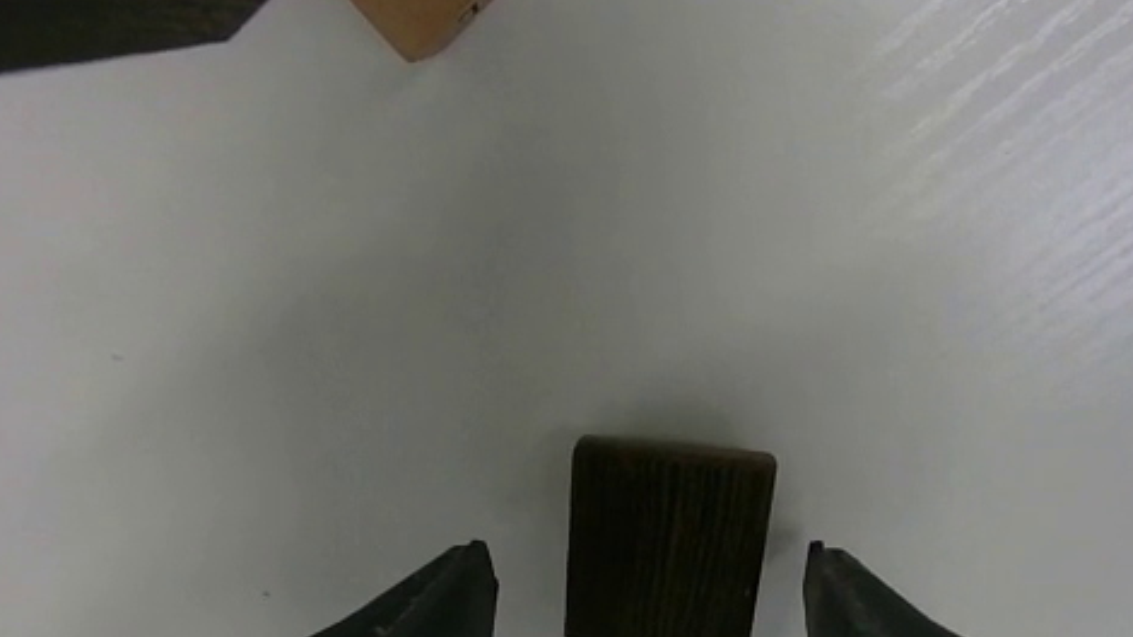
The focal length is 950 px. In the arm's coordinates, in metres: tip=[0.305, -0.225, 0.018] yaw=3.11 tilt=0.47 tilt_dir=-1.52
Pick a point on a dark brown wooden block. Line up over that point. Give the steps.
Dark brown wooden block: at (671, 546)
Where the gripper would land: (643, 567)
Gap right in the image ≈ 0.005 m
Gap up in the image ≈ 0.006 m
Image right, in the arm's axes = (cos(yaw), sin(yaw)) = (cos(3.11), sin(3.11)) = (-1.000, 0.032)
Image up, in the arm's axes = (-sin(yaw), cos(yaw)) = (-0.032, -1.000)
Move = gap right × image right + gap up × image up = 0.005 × (-1.000, 0.032) + 0.006 × (-0.032, -1.000) = (-0.005, -0.006) m
Target = tip + move = (0.305, -0.225) + (-0.005, -0.006) = (0.300, -0.231) m
Length of the move = √((-0.005)² + (-0.006)²) = 0.008 m
Lined up before the move (within 0.02 m)? 0.008 < 0.02, so yes
